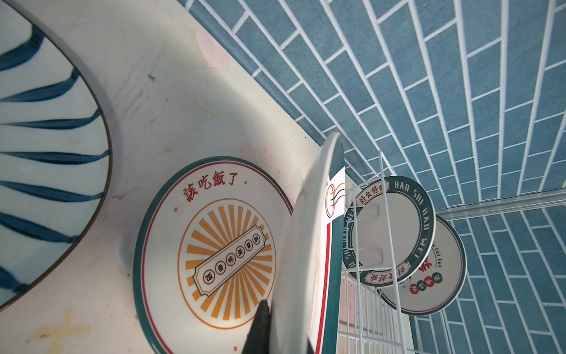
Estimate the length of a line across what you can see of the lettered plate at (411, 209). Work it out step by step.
Actual span: about 17.5 cm
Edges: (386, 286), (391, 176)
Span in the image = sqrt((391 - 386)^2 + (286 - 176)^2) = 110 px
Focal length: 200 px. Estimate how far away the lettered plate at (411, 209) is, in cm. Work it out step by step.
Depth = focal length * actual span / span in the image = 200 * 17.5 / 110 = 31.8 cm
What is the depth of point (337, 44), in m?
0.301
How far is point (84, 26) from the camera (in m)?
0.173
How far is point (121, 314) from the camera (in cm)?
14.5
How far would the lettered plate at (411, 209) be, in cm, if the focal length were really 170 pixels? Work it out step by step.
Depth = focal length * actual span / span in the image = 170 * 17.5 / 110 = 27.0 cm
